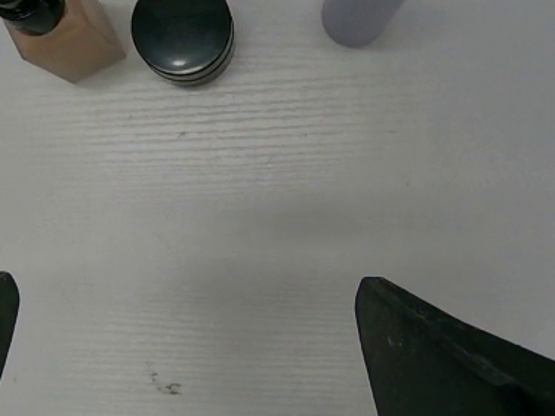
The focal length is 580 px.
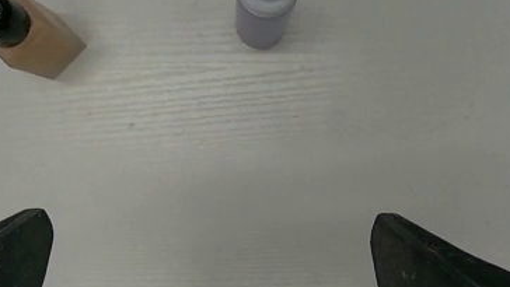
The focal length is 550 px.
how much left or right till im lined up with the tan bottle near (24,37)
left: 9.6 cm

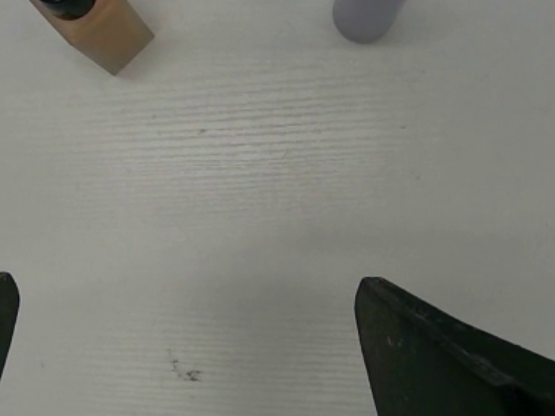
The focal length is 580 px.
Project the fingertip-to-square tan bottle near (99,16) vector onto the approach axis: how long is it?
approximately 13.6 cm

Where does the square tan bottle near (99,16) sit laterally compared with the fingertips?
left: 4.0 cm

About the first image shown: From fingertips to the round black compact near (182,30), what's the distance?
approximately 14.2 cm

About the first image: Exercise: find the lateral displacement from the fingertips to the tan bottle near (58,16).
left: 5.1 cm

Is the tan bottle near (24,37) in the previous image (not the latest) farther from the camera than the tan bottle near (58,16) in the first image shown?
yes

